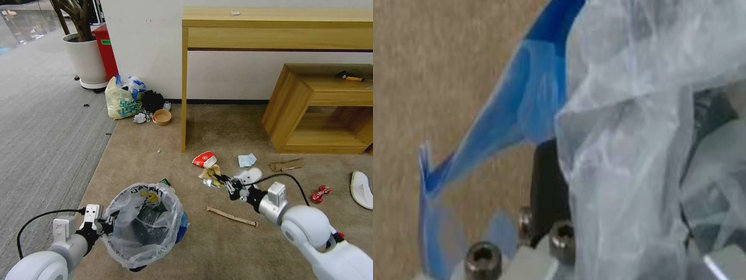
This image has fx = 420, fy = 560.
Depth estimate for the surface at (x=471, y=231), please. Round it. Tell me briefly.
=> About 15 inches from the camera.
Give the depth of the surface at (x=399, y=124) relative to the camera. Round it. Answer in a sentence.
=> The depth is 16 inches.
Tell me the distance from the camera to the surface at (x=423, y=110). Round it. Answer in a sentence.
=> It's 17 inches away.
